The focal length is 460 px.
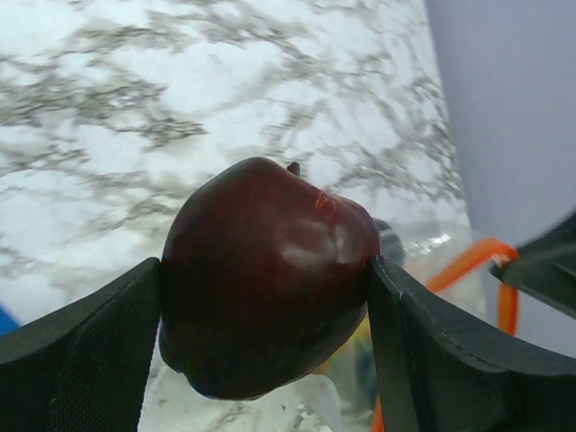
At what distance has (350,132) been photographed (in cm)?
61.5

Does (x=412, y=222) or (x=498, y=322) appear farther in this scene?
(x=412, y=222)

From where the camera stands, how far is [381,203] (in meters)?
0.638

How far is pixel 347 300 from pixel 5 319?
0.164 m

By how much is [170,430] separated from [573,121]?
74.8cm

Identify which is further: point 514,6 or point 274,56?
point 514,6

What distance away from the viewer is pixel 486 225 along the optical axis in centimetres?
85.2

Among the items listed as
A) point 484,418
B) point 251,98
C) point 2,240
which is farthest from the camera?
point 251,98

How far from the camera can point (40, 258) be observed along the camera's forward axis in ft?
1.061

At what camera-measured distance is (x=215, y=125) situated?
45.4cm

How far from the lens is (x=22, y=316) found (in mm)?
311

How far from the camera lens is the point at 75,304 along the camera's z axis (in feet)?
0.331

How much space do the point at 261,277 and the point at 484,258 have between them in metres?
0.186

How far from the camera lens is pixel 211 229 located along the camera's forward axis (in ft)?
0.425

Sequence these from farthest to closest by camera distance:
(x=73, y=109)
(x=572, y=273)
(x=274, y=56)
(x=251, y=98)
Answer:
(x=274, y=56) → (x=251, y=98) → (x=73, y=109) → (x=572, y=273)

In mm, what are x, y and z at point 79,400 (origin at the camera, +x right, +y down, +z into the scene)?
(-39, 34, 84)

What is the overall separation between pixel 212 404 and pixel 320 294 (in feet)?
1.049

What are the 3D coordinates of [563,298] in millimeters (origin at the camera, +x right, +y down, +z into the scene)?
(177, 53, 290)

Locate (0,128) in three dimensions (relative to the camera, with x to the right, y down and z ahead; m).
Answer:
(-0.203, -0.062, 0.318)

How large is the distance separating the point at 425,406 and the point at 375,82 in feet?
2.123

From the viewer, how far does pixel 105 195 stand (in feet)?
1.195

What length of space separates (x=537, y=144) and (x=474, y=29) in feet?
0.794

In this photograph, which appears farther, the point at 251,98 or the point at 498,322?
the point at 251,98
